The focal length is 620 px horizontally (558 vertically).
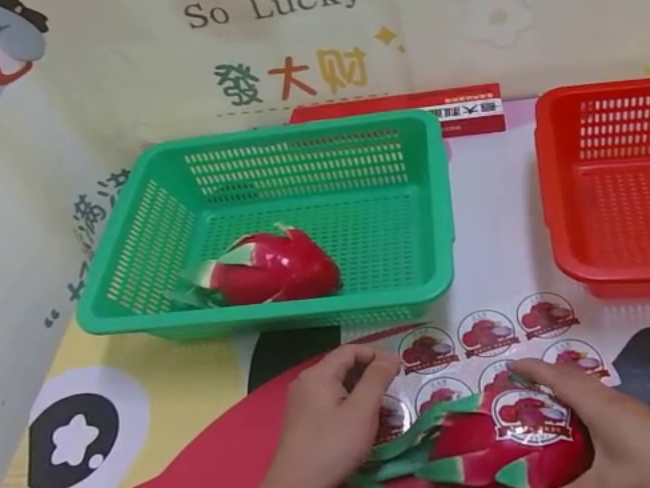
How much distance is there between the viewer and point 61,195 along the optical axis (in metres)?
0.915

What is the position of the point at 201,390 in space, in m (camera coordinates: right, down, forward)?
(-0.117, 0.156, 0.633)

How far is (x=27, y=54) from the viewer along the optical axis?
0.803 meters

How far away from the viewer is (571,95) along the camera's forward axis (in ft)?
1.964

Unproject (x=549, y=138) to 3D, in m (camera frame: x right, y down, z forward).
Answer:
(0.221, -0.116, 0.576)

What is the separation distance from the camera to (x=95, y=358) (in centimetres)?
69.6

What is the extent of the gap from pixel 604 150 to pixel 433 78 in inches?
9.78

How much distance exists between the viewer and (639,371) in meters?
0.516

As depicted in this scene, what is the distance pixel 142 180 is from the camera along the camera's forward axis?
0.690m

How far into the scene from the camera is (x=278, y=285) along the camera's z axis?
0.579 metres

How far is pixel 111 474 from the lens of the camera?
605mm

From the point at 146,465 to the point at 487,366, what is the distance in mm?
324

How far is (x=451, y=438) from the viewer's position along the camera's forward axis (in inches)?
18.23

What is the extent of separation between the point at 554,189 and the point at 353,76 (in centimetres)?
36.2

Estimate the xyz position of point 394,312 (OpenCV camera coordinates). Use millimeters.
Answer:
(69, 74, 605)
